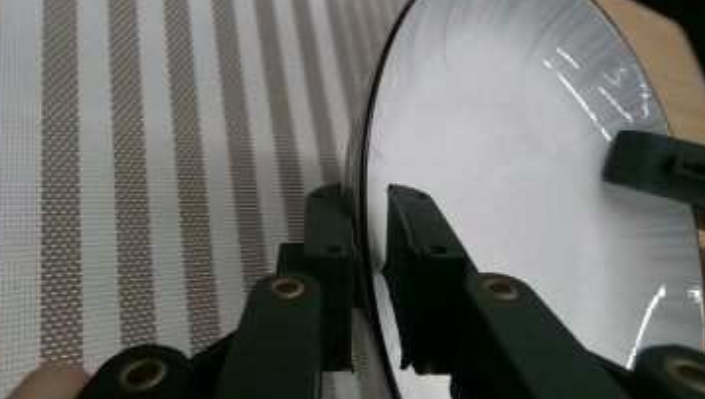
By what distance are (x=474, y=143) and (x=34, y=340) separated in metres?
0.164

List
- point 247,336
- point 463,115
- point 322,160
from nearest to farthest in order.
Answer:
point 247,336
point 463,115
point 322,160

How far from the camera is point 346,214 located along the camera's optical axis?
0.094m

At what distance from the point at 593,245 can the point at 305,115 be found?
0.142 meters

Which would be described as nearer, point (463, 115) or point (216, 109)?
point (463, 115)

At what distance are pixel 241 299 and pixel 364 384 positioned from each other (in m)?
0.067

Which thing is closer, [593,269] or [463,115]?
[463,115]

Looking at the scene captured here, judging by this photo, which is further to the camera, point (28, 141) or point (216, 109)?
point (216, 109)

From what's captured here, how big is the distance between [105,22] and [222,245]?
0.338 feet

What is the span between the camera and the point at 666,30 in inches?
24.19

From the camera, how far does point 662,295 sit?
7.24 inches

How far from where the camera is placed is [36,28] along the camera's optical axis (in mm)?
153

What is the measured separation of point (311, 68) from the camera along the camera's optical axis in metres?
0.223

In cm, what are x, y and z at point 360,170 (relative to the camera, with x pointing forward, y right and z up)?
(8.8, 0.1, 0.6)

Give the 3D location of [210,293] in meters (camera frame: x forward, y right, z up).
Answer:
(0.161, -0.055, -0.036)

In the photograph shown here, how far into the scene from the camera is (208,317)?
6.24 inches

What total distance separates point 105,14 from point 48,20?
0.83 inches

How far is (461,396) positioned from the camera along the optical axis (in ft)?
0.244

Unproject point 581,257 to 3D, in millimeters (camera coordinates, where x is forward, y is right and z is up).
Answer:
(184, 96, -24)

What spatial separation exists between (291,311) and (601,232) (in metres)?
0.170

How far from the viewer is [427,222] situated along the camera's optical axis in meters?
0.087

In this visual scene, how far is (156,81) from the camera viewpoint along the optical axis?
17.3 centimetres

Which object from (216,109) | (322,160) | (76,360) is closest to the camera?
(76,360)
